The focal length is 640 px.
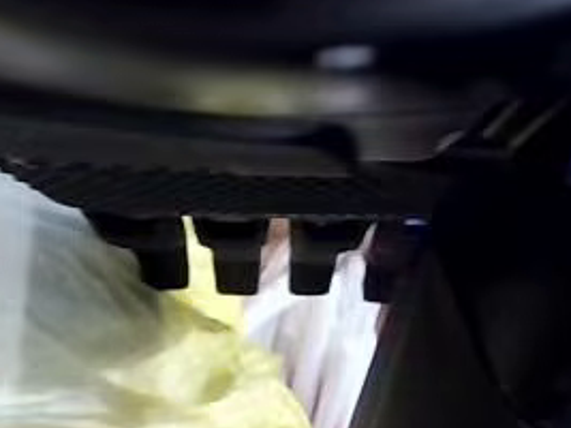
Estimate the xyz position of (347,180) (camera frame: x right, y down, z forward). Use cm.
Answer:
(0.6, -0.3, 6.8)

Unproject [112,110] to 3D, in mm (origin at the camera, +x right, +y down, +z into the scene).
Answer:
(-14, -8, 54)

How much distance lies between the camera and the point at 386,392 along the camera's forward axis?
0.180 ft

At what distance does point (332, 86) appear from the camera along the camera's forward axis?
5.1cm

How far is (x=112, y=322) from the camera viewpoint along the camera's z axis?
168 mm

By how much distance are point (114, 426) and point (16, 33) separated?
0.445 ft

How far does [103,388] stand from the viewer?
0.532 feet

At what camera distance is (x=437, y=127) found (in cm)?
5.4

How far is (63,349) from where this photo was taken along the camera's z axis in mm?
159

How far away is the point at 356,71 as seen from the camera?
50 mm

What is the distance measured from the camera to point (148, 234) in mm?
149

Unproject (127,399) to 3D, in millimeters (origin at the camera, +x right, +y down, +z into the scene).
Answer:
(-43, 49, 165)

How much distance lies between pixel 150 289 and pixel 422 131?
0.439ft

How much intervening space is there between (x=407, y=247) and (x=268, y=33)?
6.9cm

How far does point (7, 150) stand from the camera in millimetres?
64

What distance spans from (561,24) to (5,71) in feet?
0.13

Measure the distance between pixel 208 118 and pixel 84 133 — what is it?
0.01 meters
